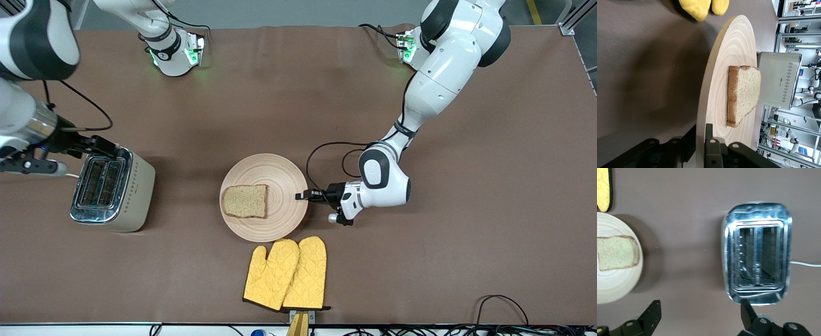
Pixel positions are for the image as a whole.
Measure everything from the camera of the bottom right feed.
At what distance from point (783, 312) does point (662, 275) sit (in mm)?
490

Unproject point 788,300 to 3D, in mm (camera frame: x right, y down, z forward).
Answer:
(299, 184, 515)

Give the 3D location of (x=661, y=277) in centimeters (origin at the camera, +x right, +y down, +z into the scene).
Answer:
(-18.6, 9.4, 52.0)

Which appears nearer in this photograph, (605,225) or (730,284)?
(730,284)

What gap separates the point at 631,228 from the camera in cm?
49.9

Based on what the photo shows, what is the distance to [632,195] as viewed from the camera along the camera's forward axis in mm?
478

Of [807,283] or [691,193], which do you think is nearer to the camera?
[691,193]

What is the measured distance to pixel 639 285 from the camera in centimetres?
53.1

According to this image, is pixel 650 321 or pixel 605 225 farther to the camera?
pixel 605 225

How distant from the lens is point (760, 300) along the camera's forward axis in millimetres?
326

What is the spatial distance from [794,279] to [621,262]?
0.645 meters

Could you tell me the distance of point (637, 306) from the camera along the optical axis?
54.4 cm

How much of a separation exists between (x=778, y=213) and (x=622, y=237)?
0.499m

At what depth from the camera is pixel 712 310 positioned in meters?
0.532

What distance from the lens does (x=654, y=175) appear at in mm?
464

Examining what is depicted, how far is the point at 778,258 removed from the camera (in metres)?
0.315

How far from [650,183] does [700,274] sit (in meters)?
0.371
